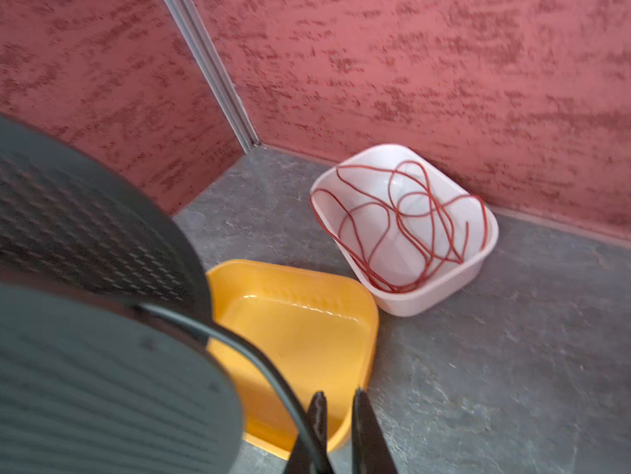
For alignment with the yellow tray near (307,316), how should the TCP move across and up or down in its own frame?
left by 32mm and down by 154mm

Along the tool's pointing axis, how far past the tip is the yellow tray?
approx. 231mm

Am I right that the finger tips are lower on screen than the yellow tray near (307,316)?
yes

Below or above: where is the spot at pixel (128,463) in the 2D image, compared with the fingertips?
below

